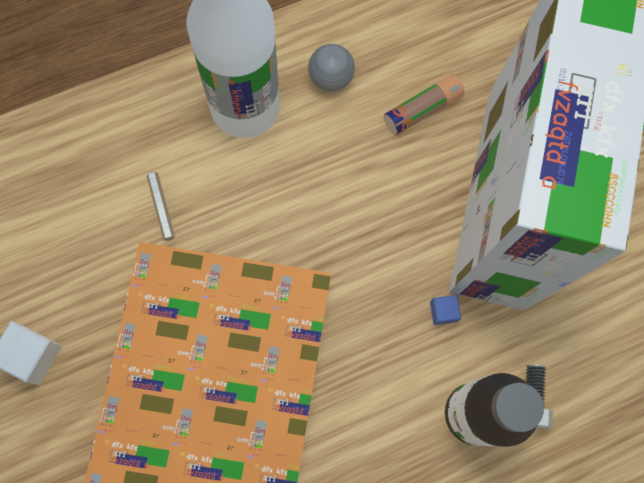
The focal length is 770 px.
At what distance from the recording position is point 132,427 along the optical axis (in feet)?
1.88

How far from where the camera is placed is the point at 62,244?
0.63m

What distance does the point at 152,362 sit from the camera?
58.6 centimetres

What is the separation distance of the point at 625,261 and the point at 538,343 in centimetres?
10.3

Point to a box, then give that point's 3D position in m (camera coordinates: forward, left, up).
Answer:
(561, 142), at (0.442, -0.138, 0.057)

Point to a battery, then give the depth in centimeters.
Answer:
(424, 104), 64.7 centimeters

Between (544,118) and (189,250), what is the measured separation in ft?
0.97

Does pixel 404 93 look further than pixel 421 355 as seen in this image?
Yes

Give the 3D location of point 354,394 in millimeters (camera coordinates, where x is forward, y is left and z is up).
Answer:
(607, -26, -120)

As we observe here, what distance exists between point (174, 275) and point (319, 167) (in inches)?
5.99

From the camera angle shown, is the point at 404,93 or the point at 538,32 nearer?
the point at 538,32

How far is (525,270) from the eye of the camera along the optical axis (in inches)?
20.20

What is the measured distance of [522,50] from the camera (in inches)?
21.57

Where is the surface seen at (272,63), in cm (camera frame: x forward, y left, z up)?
(56.5, 3.6, 13.1)

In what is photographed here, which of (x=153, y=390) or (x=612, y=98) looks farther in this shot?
(x=153, y=390)

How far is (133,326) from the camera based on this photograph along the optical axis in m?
0.59

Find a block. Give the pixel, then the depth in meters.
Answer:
[24, 353], 0.575 meters

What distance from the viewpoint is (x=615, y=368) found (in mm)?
617

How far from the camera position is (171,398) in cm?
57.9

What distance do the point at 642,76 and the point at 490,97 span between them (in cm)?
21.0
